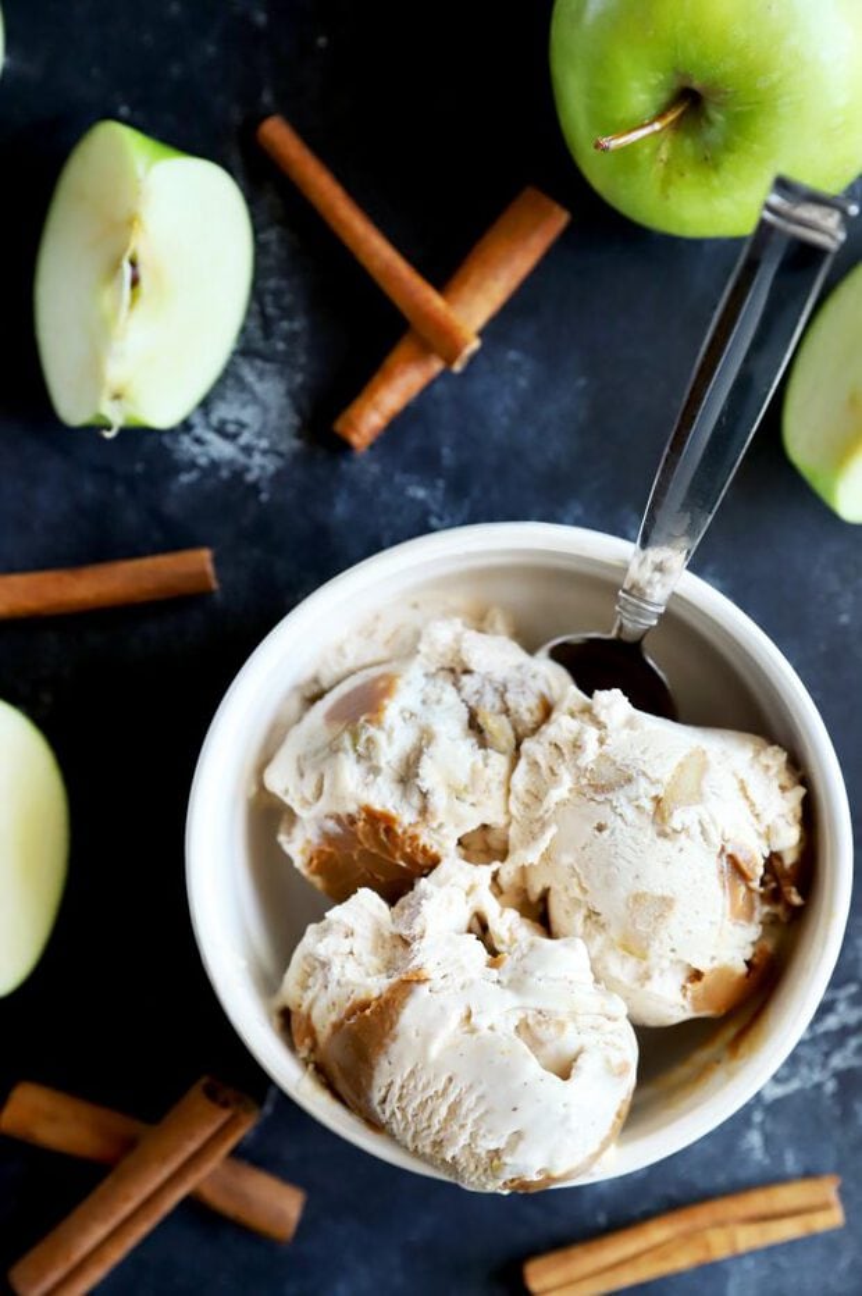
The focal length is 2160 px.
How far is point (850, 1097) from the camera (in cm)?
53.1
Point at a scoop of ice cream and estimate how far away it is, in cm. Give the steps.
Location: (463, 1032)
Edges: (307, 929), (616, 1132)
Size in the image = √((616 - 307)² + (1132 - 929)²) = 370 px
True size ≈ 7.6 cm
Depth = focal length · true size / size in the image = 2160 · 7.6 / 370 = 44.4 cm
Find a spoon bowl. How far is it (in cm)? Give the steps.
Location: (613, 670)
Edges: (552, 640), (675, 702)
Size in the image = √((675 - 552)² + (702 - 640)²) = 138 px
True size ≈ 3.1 cm
Depth = focal length · true size / size in the image = 2160 · 3.1 / 138 = 48.5 cm
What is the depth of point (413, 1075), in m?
0.441
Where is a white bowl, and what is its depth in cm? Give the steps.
Location: (542, 606)
Edges: (203, 757), (848, 873)
Size in the image = √((848 - 203)² + (873 - 757)²) = 655 px
True size ≈ 14.6 cm
Depth = focal length · true size / size in the image = 2160 · 14.6 / 655 = 48.1 cm
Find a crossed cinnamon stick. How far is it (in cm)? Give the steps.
Location: (408, 285)
Edges: (277, 116), (472, 352)
Size in the image = √((472 - 277)² + (352 - 116)²) = 306 px
True size ≈ 7.3 cm
Depth = focal length · true size / size in the image = 2160 · 7.3 / 306 = 51.5 cm
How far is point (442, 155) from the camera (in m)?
0.521
